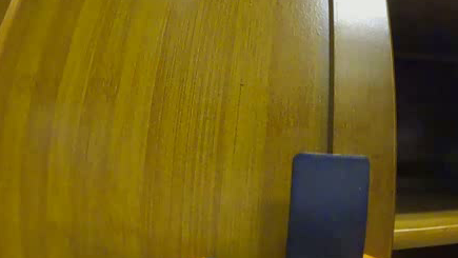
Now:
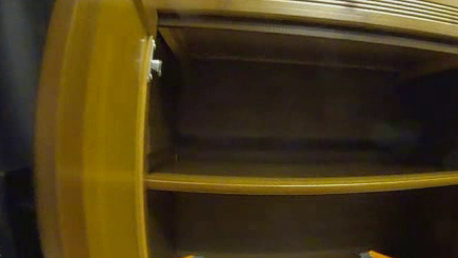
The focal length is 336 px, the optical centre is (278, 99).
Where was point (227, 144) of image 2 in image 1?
hidden
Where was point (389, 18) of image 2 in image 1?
out of view
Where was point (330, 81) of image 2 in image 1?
hidden
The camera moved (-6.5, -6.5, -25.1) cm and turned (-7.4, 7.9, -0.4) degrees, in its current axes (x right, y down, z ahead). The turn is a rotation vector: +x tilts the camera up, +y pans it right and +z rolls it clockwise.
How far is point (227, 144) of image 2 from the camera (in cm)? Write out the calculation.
Same point in image 1: hidden, so can't triangulate
Depth ≈ 75.1 cm
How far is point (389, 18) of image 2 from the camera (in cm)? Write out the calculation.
Same point in image 1: out of view, so can't triangulate
Depth ≈ 44.6 cm
